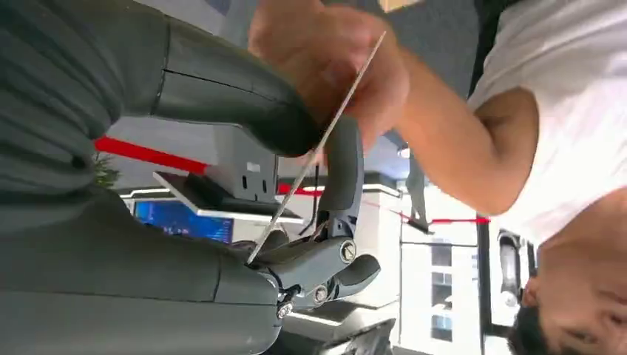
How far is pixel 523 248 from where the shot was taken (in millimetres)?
1548

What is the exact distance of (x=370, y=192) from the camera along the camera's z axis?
5.563 meters

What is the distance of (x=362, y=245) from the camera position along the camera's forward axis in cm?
533.0
